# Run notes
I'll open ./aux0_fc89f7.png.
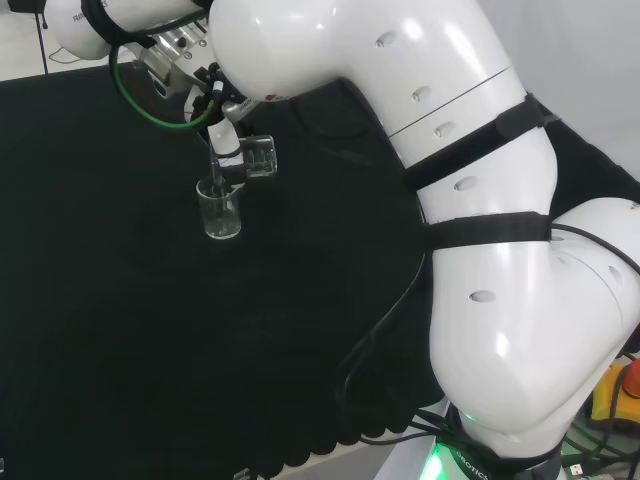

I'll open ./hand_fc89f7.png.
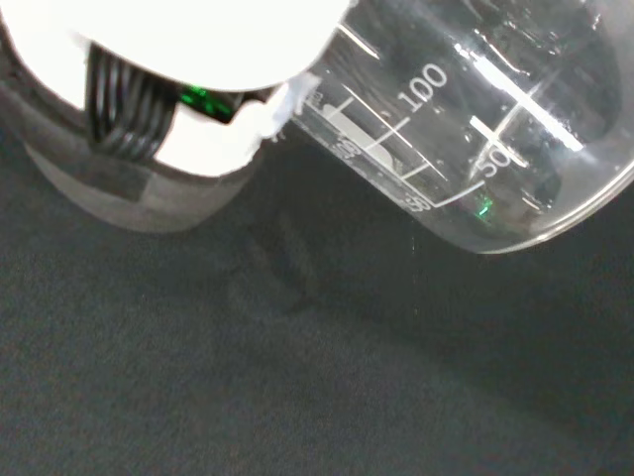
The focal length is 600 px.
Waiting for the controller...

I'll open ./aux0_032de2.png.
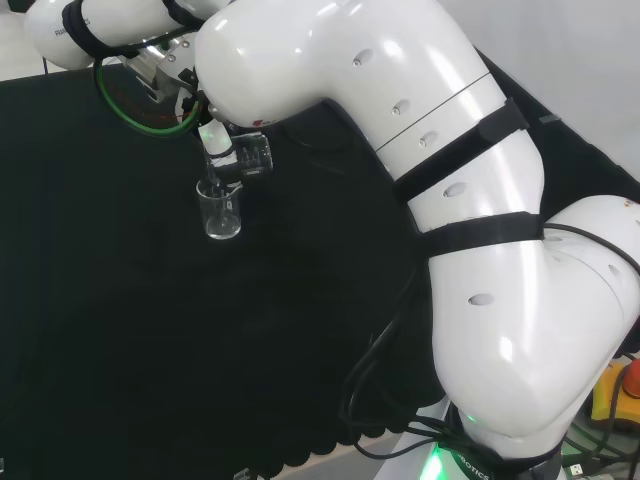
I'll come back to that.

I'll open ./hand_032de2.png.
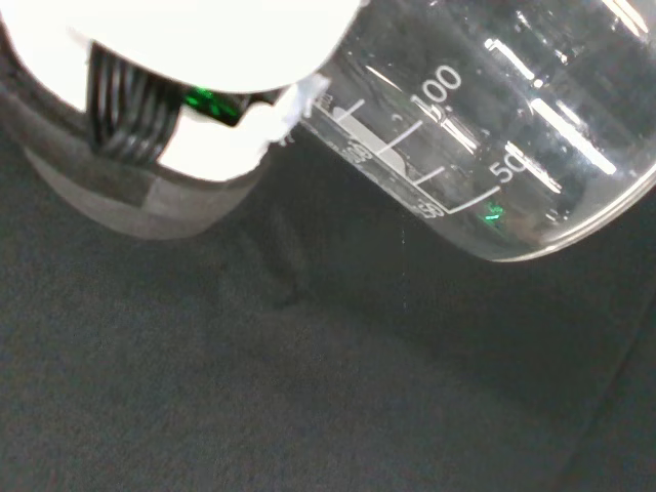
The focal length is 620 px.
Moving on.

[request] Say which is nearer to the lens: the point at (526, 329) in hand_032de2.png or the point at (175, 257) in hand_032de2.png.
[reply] the point at (175, 257) in hand_032de2.png
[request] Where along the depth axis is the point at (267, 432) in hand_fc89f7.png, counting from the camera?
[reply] 27.9 centimetres
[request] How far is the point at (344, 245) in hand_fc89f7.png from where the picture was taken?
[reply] 28.0 centimetres
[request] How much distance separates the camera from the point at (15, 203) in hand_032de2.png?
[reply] 24.4 centimetres
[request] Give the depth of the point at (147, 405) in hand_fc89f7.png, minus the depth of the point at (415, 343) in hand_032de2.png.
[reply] -4.6 centimetres
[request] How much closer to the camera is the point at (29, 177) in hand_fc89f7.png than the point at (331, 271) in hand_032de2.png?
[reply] 4.5 centimetres
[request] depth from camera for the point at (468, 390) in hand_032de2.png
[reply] 32.3 centimetres
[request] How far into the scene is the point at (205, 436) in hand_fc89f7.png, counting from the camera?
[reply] 27.1 centimetres
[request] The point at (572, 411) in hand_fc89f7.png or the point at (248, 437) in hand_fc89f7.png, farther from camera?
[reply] the point at (572, 411) in hand_fc89f7.png
